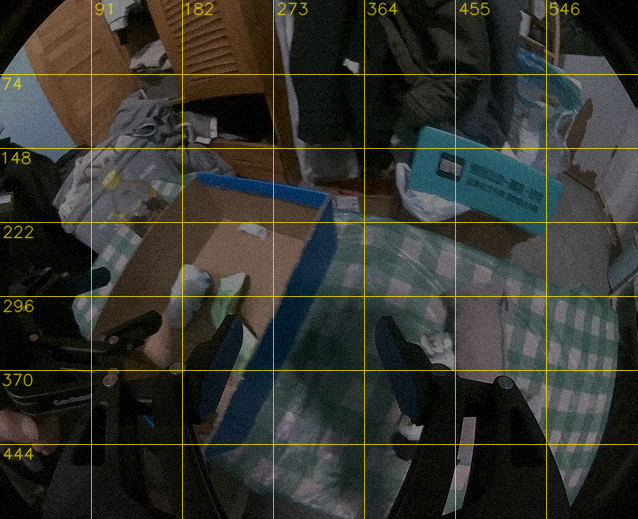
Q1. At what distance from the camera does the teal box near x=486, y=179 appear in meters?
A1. 0.361

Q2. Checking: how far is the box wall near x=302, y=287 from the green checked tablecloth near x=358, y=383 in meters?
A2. 0.129

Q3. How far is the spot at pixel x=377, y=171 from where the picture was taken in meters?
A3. 0.781

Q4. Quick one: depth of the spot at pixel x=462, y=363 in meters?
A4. 0.203

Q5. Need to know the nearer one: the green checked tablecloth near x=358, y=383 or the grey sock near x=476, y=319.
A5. grey sock

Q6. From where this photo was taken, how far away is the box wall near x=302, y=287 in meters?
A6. 0.256

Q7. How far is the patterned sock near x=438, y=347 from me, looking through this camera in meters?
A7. 0.241

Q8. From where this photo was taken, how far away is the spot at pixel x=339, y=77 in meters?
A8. 0.409

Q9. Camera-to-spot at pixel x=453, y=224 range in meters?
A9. 0.478

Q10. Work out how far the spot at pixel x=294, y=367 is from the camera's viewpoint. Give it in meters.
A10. 0.270

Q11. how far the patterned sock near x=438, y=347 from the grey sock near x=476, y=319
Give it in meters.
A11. 0.055

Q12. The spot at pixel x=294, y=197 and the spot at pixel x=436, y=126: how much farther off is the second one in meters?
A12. 0.077

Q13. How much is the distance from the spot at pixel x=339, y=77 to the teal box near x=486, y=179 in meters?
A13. 0.359

